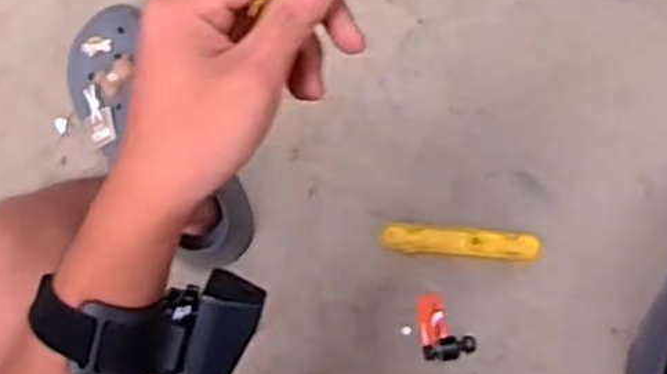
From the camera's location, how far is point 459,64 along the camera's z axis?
0.898 metres

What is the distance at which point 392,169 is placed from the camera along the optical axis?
2.883ft

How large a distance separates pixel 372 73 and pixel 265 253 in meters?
0.215

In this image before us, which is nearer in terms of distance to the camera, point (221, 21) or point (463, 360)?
point (221, 21)

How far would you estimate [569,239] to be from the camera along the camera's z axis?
2.755 feet

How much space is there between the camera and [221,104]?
0.348 metres

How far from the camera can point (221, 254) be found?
84.7 centimetres

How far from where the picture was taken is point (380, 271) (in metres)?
0.865

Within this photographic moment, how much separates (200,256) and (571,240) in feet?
1.151

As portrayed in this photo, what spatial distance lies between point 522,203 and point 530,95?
110 millimetres

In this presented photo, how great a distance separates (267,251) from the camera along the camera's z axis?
880 millimetres

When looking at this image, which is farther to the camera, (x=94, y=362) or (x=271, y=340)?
(x=271, y=340)

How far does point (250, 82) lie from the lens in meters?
0.350

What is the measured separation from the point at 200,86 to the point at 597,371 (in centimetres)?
60.9

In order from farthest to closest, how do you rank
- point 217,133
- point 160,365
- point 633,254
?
point 633,254 > point 160,365 > point 217,133

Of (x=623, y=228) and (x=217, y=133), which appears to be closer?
(x=217, y=133)

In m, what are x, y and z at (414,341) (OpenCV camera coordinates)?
(0.078, 0.150, 0.852)

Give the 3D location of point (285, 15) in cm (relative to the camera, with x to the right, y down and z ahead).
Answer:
(-2.0, -6.9, 35.0)

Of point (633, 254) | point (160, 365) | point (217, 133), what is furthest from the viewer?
point (633, 254)

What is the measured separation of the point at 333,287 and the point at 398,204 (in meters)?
0.105

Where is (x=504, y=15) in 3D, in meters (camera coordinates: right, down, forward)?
(0.172, -0.173, 0.900)

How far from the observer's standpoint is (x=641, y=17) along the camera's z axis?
0.862 meters

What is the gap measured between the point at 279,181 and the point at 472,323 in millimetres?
235
